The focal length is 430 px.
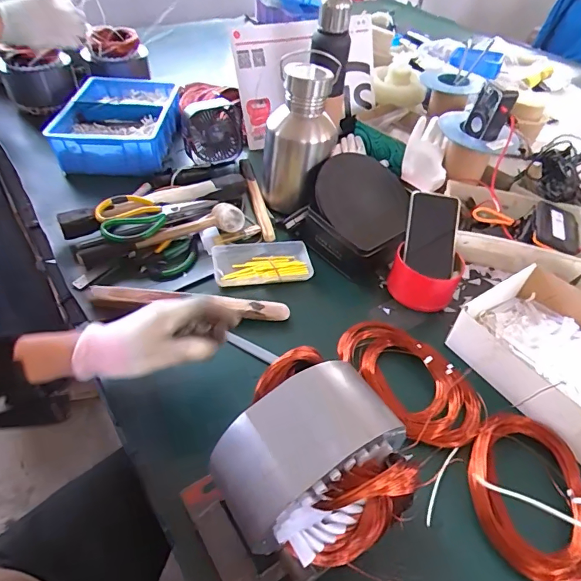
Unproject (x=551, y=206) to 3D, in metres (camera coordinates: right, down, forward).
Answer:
(0.482, -0.155, 0.785)

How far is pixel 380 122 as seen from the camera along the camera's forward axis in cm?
98.3

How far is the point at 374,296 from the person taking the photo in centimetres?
69.8

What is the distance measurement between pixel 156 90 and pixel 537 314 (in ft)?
3.080

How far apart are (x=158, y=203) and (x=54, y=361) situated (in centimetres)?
38.2

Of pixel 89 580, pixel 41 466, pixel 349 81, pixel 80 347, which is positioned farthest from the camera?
pixel 41 466

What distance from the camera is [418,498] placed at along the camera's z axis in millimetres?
457

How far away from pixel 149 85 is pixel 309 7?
814 millimetres

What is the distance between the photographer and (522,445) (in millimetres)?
504

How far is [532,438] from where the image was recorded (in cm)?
50.5

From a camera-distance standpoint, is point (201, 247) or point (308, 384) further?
point (201, 247)

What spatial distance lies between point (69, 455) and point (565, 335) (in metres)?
1.283

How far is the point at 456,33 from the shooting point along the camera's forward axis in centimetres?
218.4

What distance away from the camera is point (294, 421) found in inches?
12.13

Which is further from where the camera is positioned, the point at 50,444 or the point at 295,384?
the point at 50,444

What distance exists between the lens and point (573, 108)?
1268 millimetres

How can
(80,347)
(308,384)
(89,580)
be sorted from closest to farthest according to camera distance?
(308,384)
(80,347)
(89,580)

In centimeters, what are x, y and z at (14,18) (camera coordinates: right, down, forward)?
(-46.5, -45.9, 71.8)

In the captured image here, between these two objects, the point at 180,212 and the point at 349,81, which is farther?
the point at 349,81

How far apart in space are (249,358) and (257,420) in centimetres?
26.0

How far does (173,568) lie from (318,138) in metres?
1.055

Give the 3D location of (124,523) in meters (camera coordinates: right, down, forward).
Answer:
(-0.229, 0.321, 0.587)

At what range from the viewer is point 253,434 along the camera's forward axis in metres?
0.311
